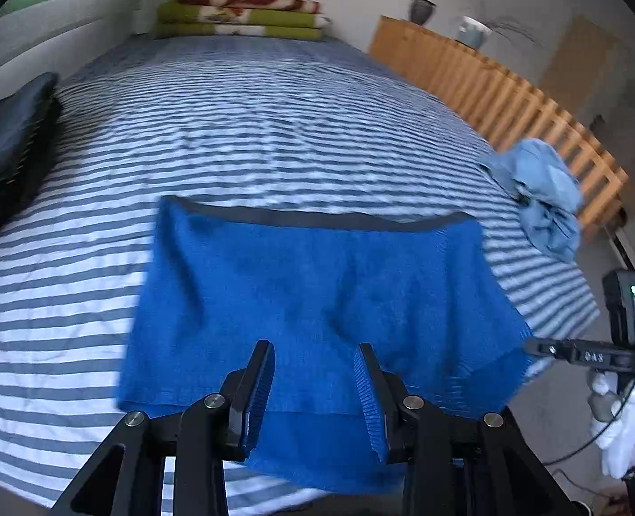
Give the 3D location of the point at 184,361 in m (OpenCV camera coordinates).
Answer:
(-0.095, 0.073, 0.171)

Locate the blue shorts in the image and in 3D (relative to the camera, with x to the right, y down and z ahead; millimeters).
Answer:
(313, 293), at (-3, 30, 227)

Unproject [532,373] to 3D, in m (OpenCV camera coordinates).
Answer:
(0.269, 0.137, 0.241)

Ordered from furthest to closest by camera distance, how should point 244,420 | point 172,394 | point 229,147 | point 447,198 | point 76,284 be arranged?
point 447,198 → point 229,147 → point 76,284 → point 172,394 → point 244,420

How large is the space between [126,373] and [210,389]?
0.067 metres

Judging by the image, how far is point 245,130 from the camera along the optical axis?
1.189 feet

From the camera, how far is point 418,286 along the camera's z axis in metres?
0.261

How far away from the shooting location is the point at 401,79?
0.902 meters

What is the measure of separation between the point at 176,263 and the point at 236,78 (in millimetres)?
511

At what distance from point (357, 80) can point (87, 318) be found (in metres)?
0.807

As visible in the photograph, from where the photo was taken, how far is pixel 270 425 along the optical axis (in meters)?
0.161

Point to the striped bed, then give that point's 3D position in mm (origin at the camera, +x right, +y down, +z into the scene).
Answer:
(268, 119), at (-76, -222, 396)

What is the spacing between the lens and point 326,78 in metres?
0.609

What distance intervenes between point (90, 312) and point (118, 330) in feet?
0.117

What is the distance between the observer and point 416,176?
1.307ft

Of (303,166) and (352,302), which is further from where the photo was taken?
(303,166)

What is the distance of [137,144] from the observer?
0.996ft

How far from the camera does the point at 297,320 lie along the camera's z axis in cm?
21.0

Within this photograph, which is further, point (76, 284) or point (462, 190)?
point (462, 190)
